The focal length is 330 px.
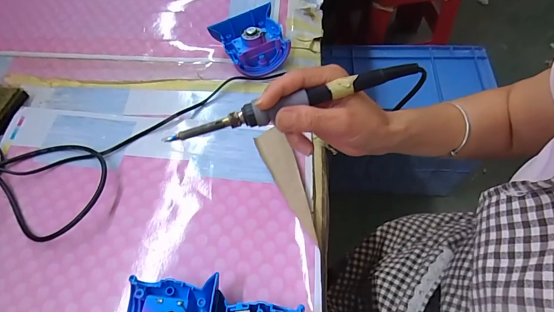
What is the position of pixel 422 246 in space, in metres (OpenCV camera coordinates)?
(0.197, 0.122, 0.443)

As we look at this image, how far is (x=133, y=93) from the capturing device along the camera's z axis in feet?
1.440

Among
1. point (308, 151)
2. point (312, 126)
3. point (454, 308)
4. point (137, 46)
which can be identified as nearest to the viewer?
point (312, 126)

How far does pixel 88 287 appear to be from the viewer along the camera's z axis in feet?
1.053

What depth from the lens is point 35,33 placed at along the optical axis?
1.637 ft

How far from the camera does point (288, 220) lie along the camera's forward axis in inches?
13.53

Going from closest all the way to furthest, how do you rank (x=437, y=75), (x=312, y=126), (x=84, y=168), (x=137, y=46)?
(x=312, y=126) → (x=84, y=168) → (x=137, y=46) → (x=437, y=75)

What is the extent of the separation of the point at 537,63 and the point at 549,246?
1637 millimetres

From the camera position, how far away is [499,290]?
21.1 centimetres

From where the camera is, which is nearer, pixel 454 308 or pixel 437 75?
pixel 454 308

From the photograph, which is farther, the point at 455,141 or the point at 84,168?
the point at 84,168

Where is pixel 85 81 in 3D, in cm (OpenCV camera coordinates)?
(-26.8, -10.5, 45.4)

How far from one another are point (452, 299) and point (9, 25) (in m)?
0.720

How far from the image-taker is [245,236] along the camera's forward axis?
33.8 centimetres

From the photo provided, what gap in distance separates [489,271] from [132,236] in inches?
12.66

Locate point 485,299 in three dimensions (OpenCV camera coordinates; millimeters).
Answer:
(141, 97, 221)

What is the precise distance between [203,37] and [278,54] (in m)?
0.128

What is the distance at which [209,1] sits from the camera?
49.7 cm

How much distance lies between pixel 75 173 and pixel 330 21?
997mm

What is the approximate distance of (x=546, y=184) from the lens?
202mm

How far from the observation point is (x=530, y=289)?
0.193 meters

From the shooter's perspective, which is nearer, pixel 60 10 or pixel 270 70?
pixel 270 70
